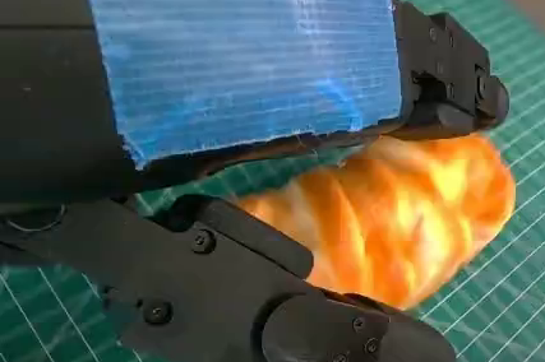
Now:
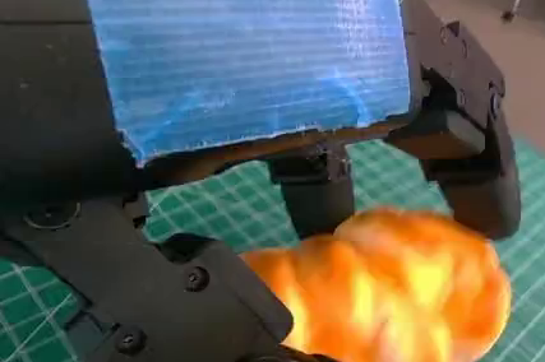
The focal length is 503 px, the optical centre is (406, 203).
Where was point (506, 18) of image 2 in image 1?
out of view
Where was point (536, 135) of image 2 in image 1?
out of view
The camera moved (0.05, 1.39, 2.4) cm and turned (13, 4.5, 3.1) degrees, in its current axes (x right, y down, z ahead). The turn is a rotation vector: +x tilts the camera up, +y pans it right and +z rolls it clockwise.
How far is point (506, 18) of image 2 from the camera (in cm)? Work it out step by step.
Match in image 1: out of view, so can't triangulate
Depth ≈ 221.8 cm
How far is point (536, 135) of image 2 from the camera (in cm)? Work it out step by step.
Match in image 1: out of view, so can't triangulate
Depth ≈ 150.8 cm
